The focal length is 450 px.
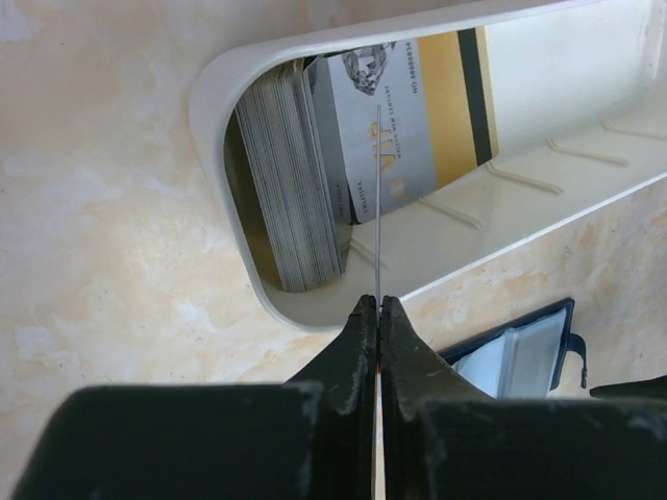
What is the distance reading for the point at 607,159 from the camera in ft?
0.85

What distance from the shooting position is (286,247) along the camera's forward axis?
0.20 metres

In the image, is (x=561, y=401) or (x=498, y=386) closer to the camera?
(x=561, y=401)

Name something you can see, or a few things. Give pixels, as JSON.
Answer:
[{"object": "white tray", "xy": [244, 63]}]

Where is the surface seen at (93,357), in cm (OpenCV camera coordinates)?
(-11.4, 5.2, 22.7)

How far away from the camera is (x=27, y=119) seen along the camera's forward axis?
0.595ft

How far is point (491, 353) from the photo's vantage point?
0.34 meters

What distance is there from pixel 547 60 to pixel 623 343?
13.46 inches

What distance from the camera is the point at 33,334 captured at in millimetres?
212

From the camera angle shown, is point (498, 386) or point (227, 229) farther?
point (498, 386)

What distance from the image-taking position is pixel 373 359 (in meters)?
0.09

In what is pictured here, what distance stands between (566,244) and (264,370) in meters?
0.25

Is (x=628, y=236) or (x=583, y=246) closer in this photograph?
(x=583, y=246)

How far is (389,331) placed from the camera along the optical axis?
10.9cm

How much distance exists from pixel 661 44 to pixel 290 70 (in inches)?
11.64

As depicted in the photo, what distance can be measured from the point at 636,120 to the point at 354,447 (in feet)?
1.17

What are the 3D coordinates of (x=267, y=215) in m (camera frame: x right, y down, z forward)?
(-0.026, -0.014, 0.186)

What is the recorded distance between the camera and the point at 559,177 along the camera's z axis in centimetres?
25.1
